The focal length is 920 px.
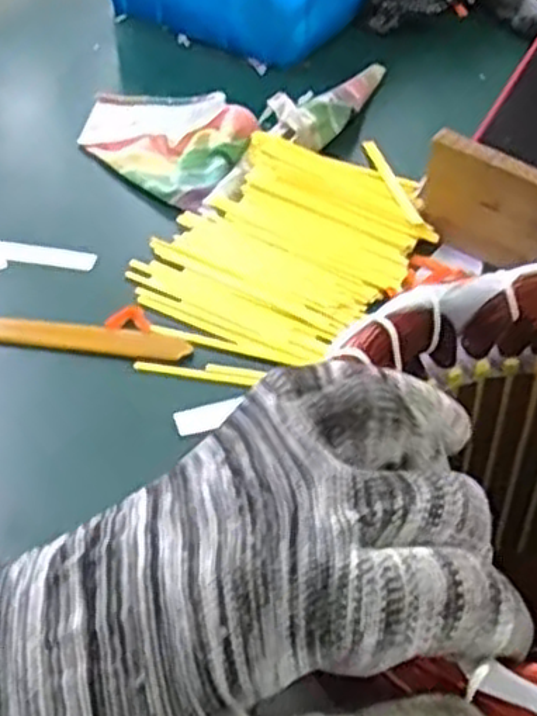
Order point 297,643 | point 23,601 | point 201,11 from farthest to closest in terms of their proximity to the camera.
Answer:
point 201,11, point 23,601, point 297,643

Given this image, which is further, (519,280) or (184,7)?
(184,7)

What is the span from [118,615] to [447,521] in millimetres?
71

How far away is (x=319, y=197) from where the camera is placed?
0.576 metres

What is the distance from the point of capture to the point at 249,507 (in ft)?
0.654

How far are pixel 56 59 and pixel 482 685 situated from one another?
0.674 metres

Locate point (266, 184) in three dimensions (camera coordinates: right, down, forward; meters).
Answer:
(-0.001, -0.109, 0.578)

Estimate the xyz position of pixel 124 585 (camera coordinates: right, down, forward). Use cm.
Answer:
(-3.1, 4.8, 19.8)

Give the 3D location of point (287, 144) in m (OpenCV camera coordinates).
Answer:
(0.012, -0.140, 0.600)

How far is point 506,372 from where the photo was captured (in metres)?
0.290

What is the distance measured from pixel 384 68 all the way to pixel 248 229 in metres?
0.216

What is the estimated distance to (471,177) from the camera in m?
0.508

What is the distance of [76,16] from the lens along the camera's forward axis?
0.749m

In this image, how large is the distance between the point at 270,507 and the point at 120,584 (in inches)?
1.42

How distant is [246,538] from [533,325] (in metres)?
0.128

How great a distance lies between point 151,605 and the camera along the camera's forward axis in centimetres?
19.3

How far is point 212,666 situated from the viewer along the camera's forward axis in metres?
0.187

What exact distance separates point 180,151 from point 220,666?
18.18 inches

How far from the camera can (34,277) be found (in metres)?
0.541

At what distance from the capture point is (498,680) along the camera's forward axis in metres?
0.195

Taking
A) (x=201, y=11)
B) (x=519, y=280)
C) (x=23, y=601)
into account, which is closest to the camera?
(x=23, y=601)

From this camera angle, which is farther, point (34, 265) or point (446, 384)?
point (34, 265)

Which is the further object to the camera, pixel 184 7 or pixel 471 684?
pixel 184 7
